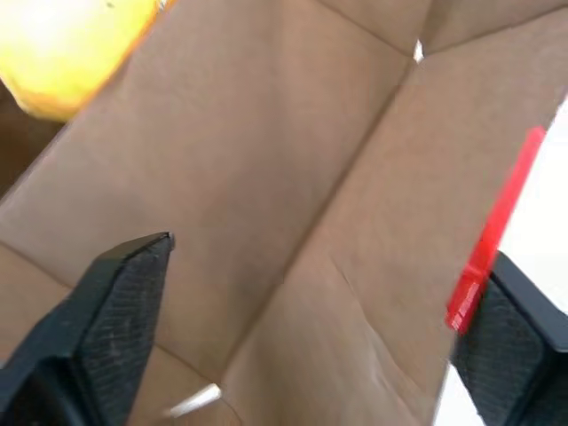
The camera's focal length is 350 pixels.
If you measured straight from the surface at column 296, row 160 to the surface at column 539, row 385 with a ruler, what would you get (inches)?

4.9 inches

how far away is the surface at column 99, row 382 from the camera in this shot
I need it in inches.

2.5 inches

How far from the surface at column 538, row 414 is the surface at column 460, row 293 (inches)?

0.9 inches

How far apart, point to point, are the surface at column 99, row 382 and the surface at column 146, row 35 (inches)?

5.0 inches

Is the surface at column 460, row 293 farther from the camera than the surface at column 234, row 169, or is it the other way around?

the surface at column 234, row 169

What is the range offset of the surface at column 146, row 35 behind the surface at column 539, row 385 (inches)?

3.0 inches

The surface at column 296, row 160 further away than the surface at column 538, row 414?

yes

